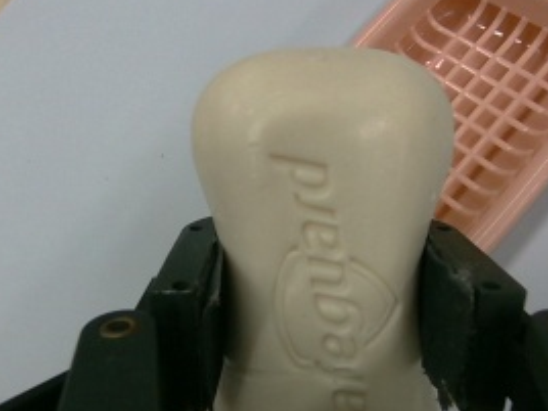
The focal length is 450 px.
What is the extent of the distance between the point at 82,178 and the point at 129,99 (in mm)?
47

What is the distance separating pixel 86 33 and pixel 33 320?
0.516 ft

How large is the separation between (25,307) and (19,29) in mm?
167

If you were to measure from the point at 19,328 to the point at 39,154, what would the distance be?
0.289 feet

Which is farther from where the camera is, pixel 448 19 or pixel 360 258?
pixel 448 19

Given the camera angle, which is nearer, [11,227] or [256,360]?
[256,360]

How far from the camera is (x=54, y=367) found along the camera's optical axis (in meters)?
0.192

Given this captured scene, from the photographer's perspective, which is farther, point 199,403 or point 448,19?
point 448,19

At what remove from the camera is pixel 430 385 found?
91 millimetres

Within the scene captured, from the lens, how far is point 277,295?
8.1cm

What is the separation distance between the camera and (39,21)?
0.264 metres

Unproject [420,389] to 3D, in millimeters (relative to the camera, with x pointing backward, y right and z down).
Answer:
(-88, 30, 37)

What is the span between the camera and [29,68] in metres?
0.253

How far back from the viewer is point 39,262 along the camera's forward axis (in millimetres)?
210

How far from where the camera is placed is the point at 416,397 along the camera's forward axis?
0.086 meters

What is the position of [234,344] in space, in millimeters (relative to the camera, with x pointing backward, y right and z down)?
(-87, -8, 27)

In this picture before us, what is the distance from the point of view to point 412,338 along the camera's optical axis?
86mm

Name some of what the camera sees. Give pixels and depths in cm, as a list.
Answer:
- dish (514, 86): 16.7 cm
- cream soap bar (322, 250): 7.9 cm
